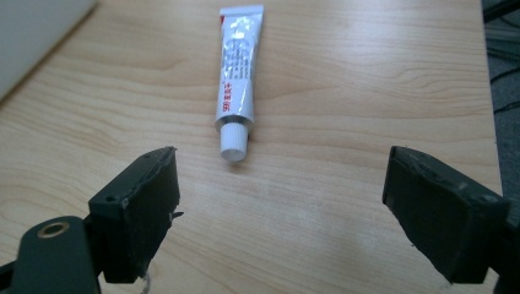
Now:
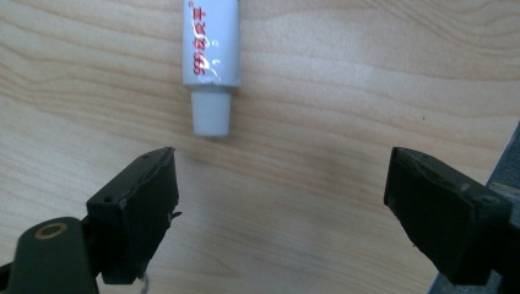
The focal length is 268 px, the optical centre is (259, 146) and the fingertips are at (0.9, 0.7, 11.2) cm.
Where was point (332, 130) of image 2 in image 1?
[331, 159]
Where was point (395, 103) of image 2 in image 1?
[377, 137]
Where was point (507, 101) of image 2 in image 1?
[472, 128]
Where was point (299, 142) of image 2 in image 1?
[305, 170]
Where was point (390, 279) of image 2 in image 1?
out of view
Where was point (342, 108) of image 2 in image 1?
[335, 144]
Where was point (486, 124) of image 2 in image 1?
[465, 146]
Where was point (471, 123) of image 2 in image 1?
[451, 146]
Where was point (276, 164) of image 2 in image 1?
[288, 189]
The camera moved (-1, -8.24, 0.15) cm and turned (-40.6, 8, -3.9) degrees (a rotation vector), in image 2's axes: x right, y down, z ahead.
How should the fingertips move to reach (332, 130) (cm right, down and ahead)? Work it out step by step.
Match in image 1: (331, 159)
Lens distortion: small
Without the rotation = (331, 159) rotated by (40.6, -8, 3.9) degrees = (310, -53)
Disparity in y = -53 - 130 = -183 px
Pixels from centre = -53 - 146 = -199 px
Depth = (focal length * move down - pixels from centre * move ahead) / disparity = (268 * (-8.24) - (-199) * 0.15) / (-183) = (-2208.32 - (-29.85)) / (-183) = -2178.47 / (-183) = 11.9 cm
Right of the camera = (x - centre x) * depth / focal length = (332 - 259) * 11.9 / 268 = 3.2 cm
Down from the camera = (y - centre y) * depth / focal length = (130 - 146) * 11.9 / 268 = -0.7 cm
Offset = (right, down, depth) - fingertips = (3.2, -0.7, 11.9) - (0.9, 0.7, 11.2) = (2.3, -1.4, 0.7) cm
Between the fingers? maybe
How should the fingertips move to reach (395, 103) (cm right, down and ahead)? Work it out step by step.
Match in image 1: (377, 137)
Lens distortion: small
Without the rotation = (377, 137) rotated by (40.6, -8, 3.9) degrees = (372, -80)
Disparity in y = -80 - 103 = -183 px
Pixels from centre = -80 - 146 = -226 px
Depth = (focal length * move down - pixels from centre * move ahead) / disparity = (268 * (-8.24) - (-226) * 0.15) / (-183) = (-2208.32 - (-33.9)) / (-183) = -2174.42 / (-183) = 11.9 cm
Right of the camera = (x - centre x) * depth / focal length = (395 - 259) * 11.9 / 268 = 6.0 cm
Down from the camera = (y - centre y) * depth / focal length = (103 - 146) * 11.9 / 268 = -1.9 cm
Offset = (right, down, depth) - fingertips = (6.0, -1.9, 11.9) - (0.9, 0.7, 11.2) = (5.1, -2.6, 0.7) cm
Between the fingers? no
